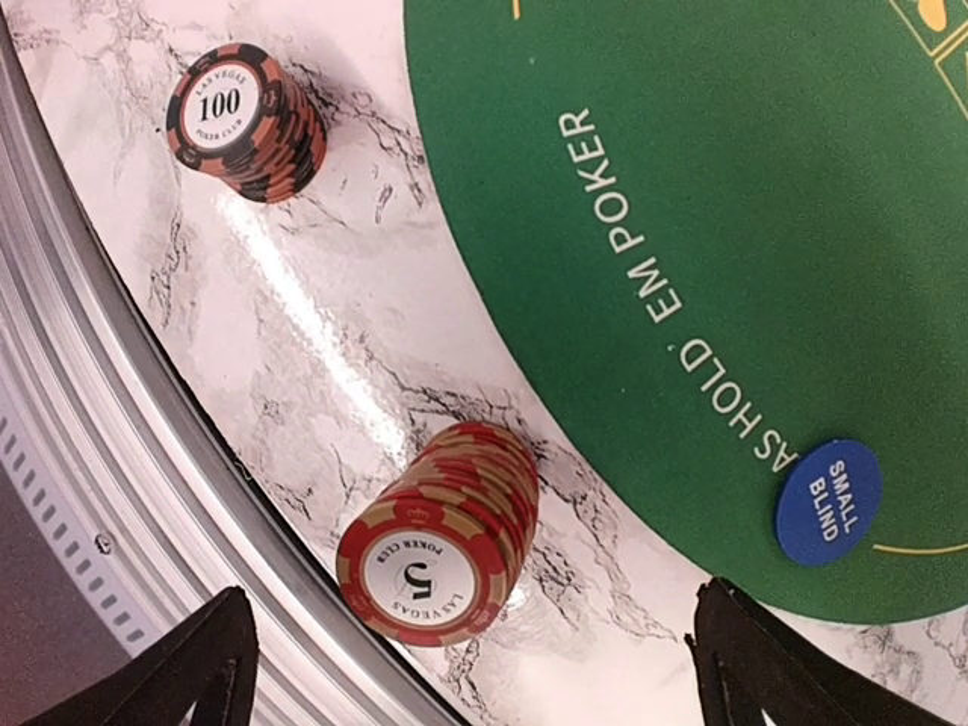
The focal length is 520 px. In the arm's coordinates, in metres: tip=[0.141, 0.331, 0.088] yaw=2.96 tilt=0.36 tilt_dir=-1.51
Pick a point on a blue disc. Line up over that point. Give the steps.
Blue disc: at (828, 505)
Where the gripper would land: (482, 587)
Error right in the picture: about 0.121 m
Error up in the picture: about -0.008 m (measured parallel to the ground, though from here the point appears above the landing spot)
Picture right, in the arm's axes = (cos(yaw), sin(yaw)) = (cos(2.96), sin(2.96)) = (-0.984, 0.181)
Picture up, in the arm's axes = (-sin(yaw), cos(yaw)) = (-0.181, -0.984)
Move = error right * picture right + error up * picture up = 0.121 * (-0.984, 0.181) + (-0.008) * (-0.181, -0.984) = (-0.118, 0.030) m
Target = tip + move = (0.141, 0.331) + (-0.118, 0.030) = (0.023, 0.361) m
Length of the move = sqrt((-0.118)^2 + 0.030^2) = 0.122 m
Lined up before the move (within 0.02 m)? 0.122 >= 0.02, so no
